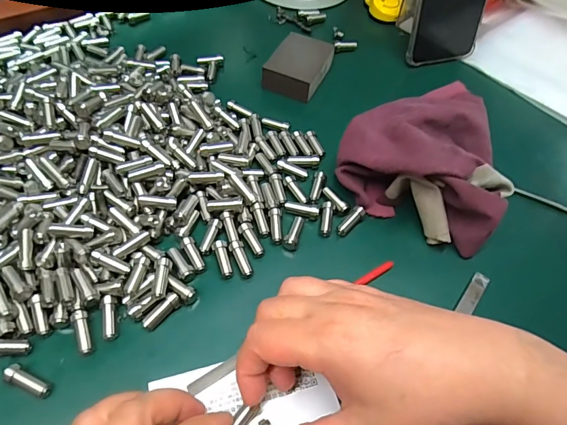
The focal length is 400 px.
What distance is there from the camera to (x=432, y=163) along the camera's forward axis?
27.2 centimetres

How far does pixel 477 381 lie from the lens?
0.17 meters

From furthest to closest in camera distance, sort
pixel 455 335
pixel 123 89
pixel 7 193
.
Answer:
pixel 123 89 → pixel 7 193 → pixel 455 335

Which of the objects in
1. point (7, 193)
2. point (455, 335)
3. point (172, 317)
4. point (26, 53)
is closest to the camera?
point (455, 335)

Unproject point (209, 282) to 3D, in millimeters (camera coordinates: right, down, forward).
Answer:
(-52, 49, 281)

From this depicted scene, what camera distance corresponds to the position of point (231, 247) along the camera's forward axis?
0.29 meters

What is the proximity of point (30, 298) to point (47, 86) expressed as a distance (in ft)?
0.58

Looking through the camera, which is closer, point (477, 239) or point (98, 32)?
point (477, 239)

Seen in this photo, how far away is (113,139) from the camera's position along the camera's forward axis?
30.2cm

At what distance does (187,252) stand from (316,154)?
0.14 metres

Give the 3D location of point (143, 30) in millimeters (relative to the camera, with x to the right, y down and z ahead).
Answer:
(-156, -203, 448)

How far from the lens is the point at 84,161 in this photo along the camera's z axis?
11.72 inches

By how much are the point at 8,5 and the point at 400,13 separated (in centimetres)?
42.0

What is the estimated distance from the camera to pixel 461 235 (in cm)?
29.4

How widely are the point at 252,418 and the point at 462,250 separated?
0.611 feet

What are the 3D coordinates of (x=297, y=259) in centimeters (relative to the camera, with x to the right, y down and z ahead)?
(1.0, 3.5, 29.8)

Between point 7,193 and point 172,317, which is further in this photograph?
point 7,193

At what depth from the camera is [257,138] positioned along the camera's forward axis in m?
0.35

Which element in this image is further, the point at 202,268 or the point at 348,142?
the point at 348,142

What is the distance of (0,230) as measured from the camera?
10.62 inches

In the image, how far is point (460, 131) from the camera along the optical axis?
0.33m

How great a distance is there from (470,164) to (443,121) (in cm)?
5.8

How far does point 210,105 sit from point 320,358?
0.823 feet
